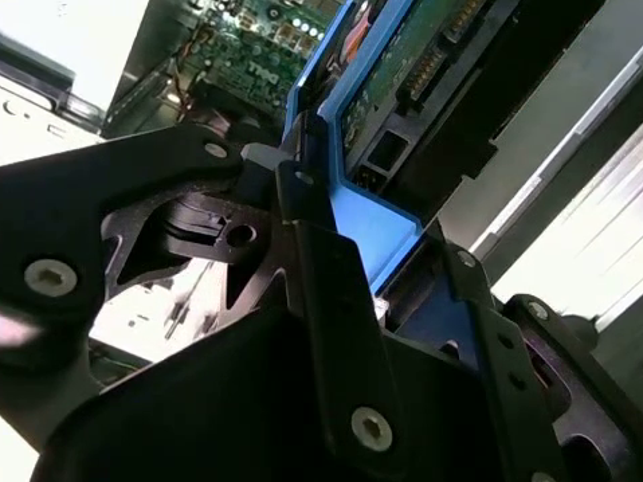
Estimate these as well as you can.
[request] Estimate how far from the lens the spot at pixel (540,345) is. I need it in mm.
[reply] 117 mm
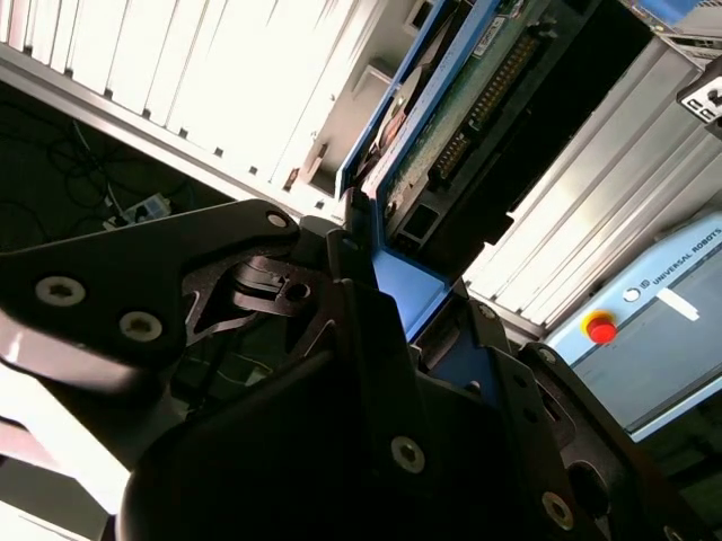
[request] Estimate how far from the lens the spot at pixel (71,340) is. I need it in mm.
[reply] 62 mm
